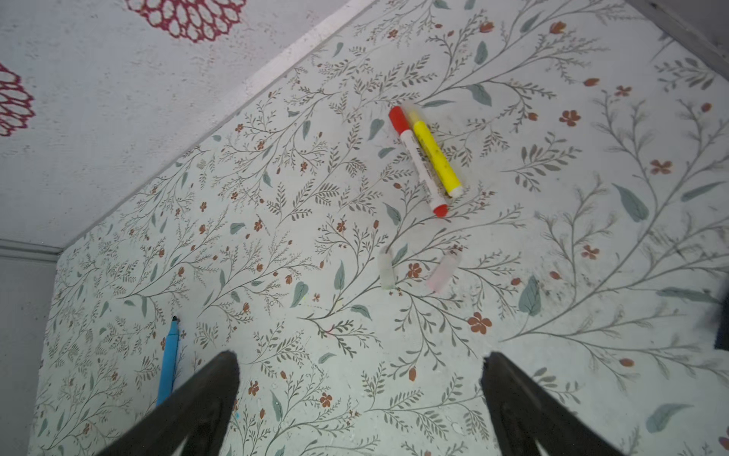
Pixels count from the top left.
down or up in the image to bring the gripper closer to the yellow pen seen at x=441, y=167? -> up
Does the blue pen seen at x=171, y=342 need moving right or left to be centred horizontally in the frame? -> right
With the white-and-red pen seen at x=439, y=208 as the goal, is the required motion of the blue pen seen at x=171, y=342 to the left or to the right in the image? -> right
do the fingertips overshoot the yellow pen seen at x=441, y=167 when the gripper goes 26 cm forward? Answer yes or no. -> yes
In the frame, are the gripper jaws left or right of the yellow pen seen at x=441, y=167? -> left
